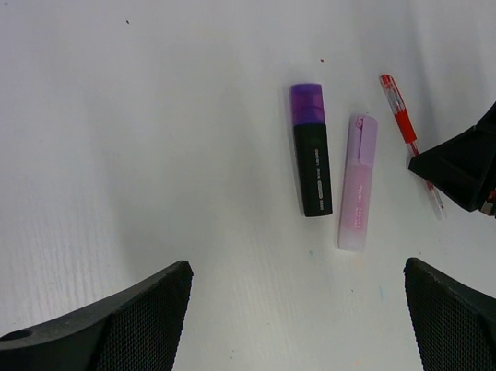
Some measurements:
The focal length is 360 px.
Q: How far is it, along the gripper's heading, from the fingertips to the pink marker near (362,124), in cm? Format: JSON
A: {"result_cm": 17.6}
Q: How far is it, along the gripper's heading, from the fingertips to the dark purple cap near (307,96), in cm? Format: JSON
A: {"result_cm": 17.5}
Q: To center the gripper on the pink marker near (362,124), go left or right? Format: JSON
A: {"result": "right"}
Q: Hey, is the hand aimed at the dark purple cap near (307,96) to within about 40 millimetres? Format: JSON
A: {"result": true}
